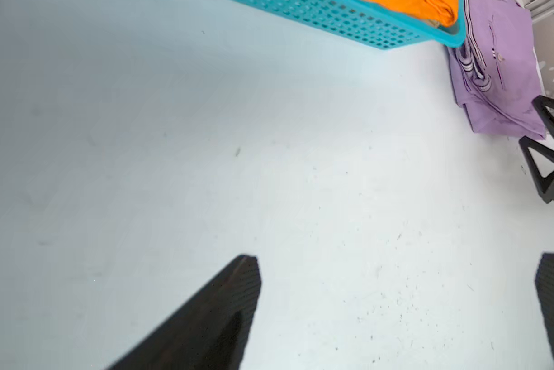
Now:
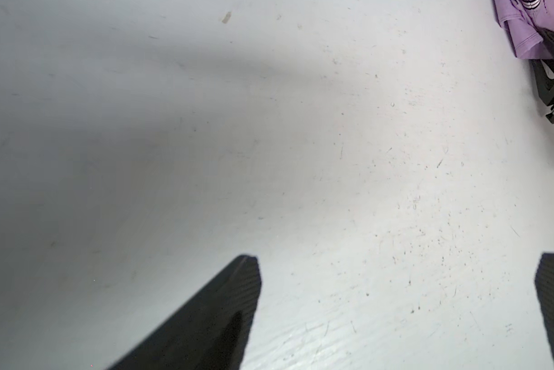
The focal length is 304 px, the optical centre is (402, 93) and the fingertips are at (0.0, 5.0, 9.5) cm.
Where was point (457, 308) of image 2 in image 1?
[413, 357]
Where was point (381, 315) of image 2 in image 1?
[348, 365]
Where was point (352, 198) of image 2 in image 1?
[325, 273]
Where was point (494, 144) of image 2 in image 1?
[450, 210]
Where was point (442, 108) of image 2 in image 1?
[402, 189]
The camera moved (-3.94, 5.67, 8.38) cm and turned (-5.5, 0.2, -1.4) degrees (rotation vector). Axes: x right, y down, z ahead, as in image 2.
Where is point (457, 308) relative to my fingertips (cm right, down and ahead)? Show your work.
Match in image 1: (413, 357)
Lens distortion: small
Corrected for the turn = (413, 357) rotated by (5.5, -0.2, 1.4) degrees = (406, 310)
Parallax in x = 406 − 457 = -51 px
Pixels from centre = 406 − 402 = 4 px
Depth = (focal length × move right − pixels from centre × move ahead) ÷ parallax = (304 × (-3.94) − 4 × 8.38) ÷ (-51) = (-1197.76 − 33.52) ÷ (-51) = -1231.28 ÷ (-51) = 24.1 cm
Right of the camera ≈ 4.4 cm
Down from the camera ≈ 15.9 cm
Offset = (right, down, depth) − fingertips = (4.4, 15.9, 24.1) − (0.0, 5.0, 9.5) = (4.4, 10.9, 14.6) cm
Would closing now pinch that exact spot? no
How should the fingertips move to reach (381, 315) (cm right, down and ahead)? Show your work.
Match in image 1: (348, 365)
Lens distortion: small
Corrected for the turn = (348, 365) rotated by (5.5, -0.2, 1.4) degrees = (345, 315)
Parallax in x = 345 − 381 = -36 px
Pixels from centre = 345 − 402 = -57 px
Depth = (focal length × move right − pixels from centre × move ahead) ÷ parallax = (304 × (-3.94) − (-57) × 8.38) ÷ (-36) = (-1197.76 − (-477.66)) ÷ (-36) = -720.1 ÷ (-36) = 20.0 cm
Right of the camera ≈ -1.3 cm
Down from the camera ≈ 13.7 cm
Offset = (right, down, depth) − fingertips = (-1.3, 13.7, 20.0) − (0.0, 5.0, 9.5) = (-1.3, 8.7, 10.5) cm
Would closing now pinch that exact spot? no
